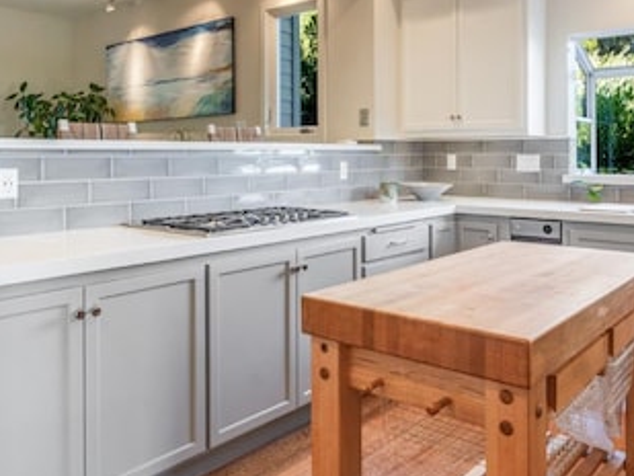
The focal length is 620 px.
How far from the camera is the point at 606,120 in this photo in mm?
3822

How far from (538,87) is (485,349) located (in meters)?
2.95

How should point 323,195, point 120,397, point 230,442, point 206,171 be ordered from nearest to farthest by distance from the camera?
point 120,397 < point 230,442 < point 206,171 < point 323,195

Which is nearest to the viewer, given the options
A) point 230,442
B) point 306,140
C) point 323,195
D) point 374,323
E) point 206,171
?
point 374,323

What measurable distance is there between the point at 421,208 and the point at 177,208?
4.34 ft

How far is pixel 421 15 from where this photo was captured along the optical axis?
3923 millimetres

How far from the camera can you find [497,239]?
3.48m

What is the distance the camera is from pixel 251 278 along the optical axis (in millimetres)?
2473

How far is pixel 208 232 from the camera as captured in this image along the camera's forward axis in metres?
2.36

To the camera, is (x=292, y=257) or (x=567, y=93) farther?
(x=567, y=93)

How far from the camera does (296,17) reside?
4.80m

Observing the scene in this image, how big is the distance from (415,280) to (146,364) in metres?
1.02

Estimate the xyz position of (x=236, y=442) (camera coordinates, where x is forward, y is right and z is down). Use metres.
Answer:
(2.62, -0.32, 0.81)

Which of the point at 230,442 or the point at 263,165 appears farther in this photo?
the point at 263,165

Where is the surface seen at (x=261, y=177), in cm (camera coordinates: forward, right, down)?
(332, -29, -33)

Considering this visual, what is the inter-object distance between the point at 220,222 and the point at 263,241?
23cm

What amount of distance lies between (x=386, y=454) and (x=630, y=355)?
1110 mm

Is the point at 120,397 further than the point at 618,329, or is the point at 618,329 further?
the point at 120,397

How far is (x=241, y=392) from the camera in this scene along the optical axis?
2.50 metres

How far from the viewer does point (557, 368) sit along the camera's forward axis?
1.28 m

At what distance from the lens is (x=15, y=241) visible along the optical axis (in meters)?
2.26

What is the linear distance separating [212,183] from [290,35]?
2265 mm

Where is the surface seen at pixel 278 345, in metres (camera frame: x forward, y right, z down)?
(2.62, -0.16, 0.43)
